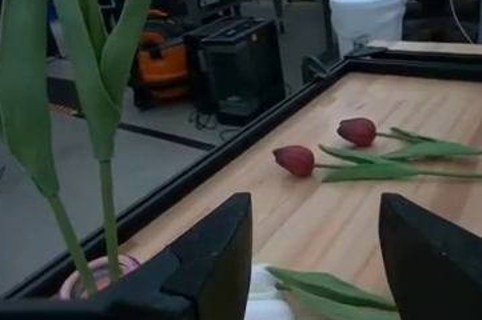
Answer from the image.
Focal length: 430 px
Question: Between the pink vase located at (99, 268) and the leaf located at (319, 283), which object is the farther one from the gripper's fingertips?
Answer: leaf

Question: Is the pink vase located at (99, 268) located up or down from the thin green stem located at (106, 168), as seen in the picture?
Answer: down

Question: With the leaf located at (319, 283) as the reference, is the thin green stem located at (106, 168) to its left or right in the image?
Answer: left

